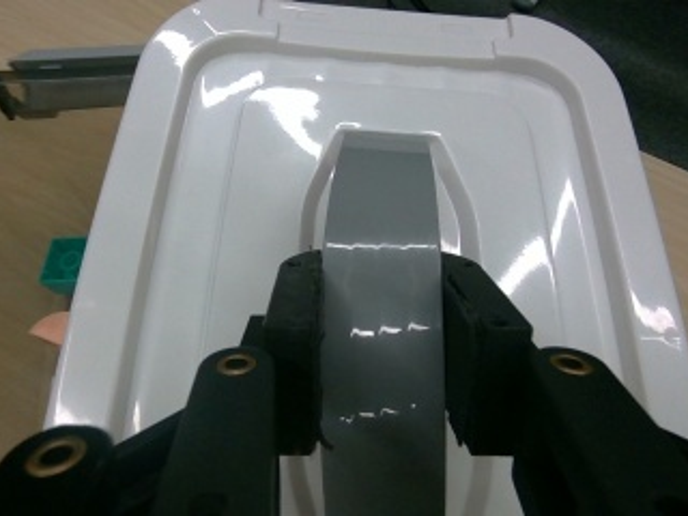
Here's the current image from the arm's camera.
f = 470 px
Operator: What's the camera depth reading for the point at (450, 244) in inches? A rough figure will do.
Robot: Approx. 6 inches
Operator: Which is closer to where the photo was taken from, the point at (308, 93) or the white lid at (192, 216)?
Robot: The white lid at (192, 216)
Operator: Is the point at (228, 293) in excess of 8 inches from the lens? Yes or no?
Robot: No
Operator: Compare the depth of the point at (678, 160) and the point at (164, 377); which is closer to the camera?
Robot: The point at (164, 377)
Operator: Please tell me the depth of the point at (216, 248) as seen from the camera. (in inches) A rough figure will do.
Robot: Approx. 6 inches
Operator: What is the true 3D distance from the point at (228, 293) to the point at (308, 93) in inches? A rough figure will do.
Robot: Approx. 4 inches
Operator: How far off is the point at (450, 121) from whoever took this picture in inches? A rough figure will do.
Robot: Approx. 7 inches
